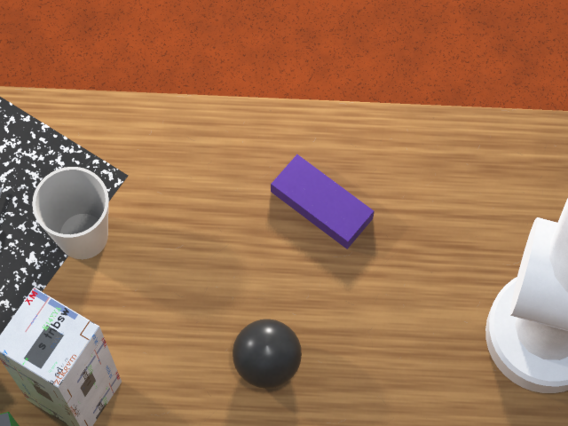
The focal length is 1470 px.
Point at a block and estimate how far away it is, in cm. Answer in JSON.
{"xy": [322, 201], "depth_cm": 148.1}
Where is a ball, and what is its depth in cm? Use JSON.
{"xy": [266, 353], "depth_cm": 137.9}
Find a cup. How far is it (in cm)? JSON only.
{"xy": [74, 210], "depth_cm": 148.7}
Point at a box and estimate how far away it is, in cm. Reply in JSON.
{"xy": [59, 360], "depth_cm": 124.9}
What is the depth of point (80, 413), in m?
1.352
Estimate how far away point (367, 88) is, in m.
2.562
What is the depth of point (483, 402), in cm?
143.0
